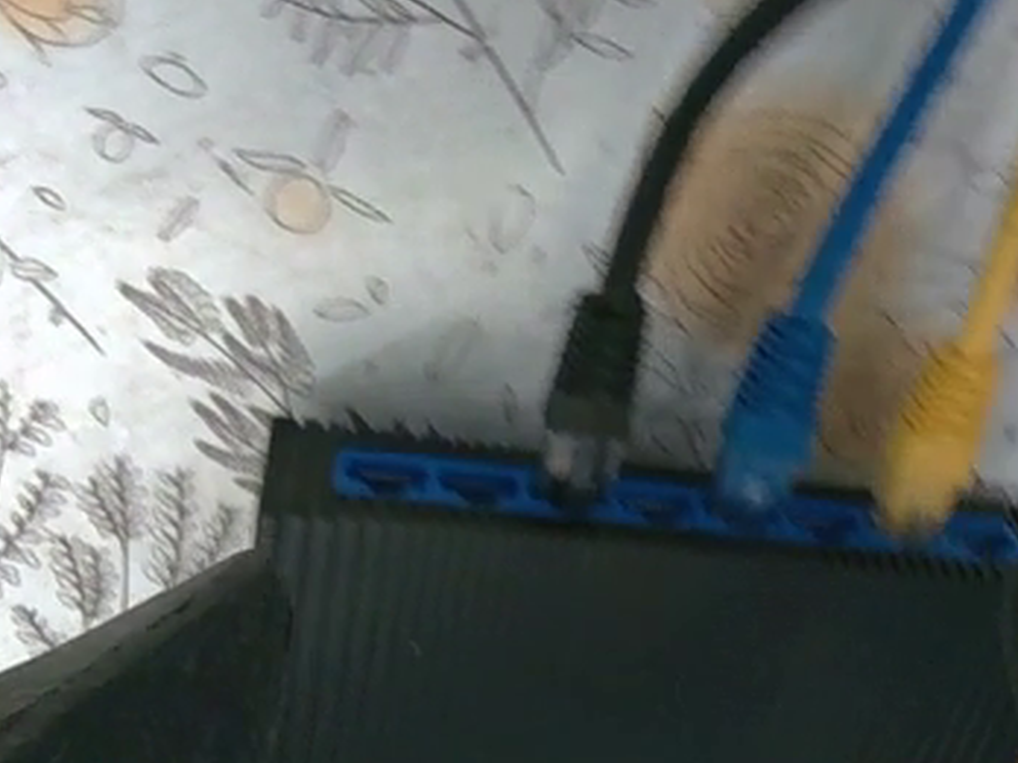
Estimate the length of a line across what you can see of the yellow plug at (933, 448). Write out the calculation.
Real span ≈ 3.4 cm
Edge pixels: (904, 537), (967, 348)
Span in pixels = √((967 − 904)² + (537 − 348)²) = 199 px
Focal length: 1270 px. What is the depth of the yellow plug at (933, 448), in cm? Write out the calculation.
Distance from the camera = focal length × real span ÷ span in pixels = 1270 × 3.4 ÷ 199 = 21.7 cm
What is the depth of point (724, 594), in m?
0.206
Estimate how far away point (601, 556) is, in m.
0.199
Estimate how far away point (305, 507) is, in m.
0.188
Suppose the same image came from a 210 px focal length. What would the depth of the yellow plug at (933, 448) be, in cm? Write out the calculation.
Distance from the camera = focal length × real span ÷ span in pixels = 210 × 3.4 ÷ 199 = 3.6 cm
